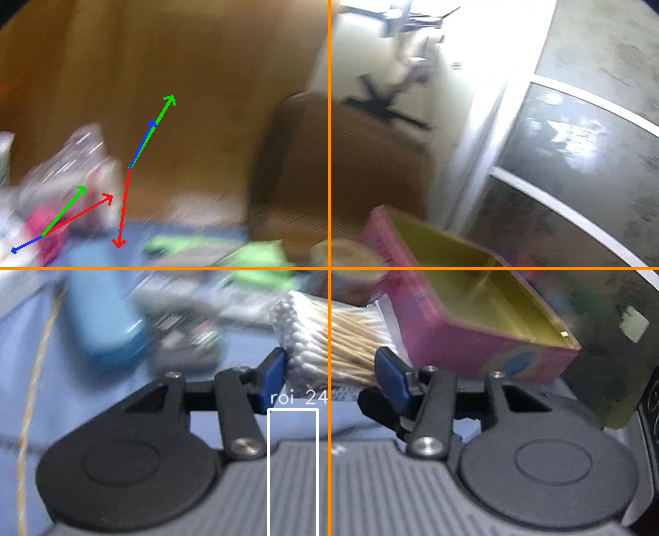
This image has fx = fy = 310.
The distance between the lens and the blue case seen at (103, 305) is 0.184 meters.
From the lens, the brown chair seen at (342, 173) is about 0.514 meters away.
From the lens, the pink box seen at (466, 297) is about 0.541 meters away.
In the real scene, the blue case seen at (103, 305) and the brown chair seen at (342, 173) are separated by 0.433 meters, point to point.
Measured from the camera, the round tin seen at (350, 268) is 0.339 meters away.
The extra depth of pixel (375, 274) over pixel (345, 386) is 0.211 meters.
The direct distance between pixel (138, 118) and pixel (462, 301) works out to 0.610 meters.
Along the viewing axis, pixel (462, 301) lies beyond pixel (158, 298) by 0.302 meters.
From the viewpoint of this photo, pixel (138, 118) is 0.331 meters away.
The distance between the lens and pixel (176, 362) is 0.201 meters.
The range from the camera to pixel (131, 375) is 0.183 meters.
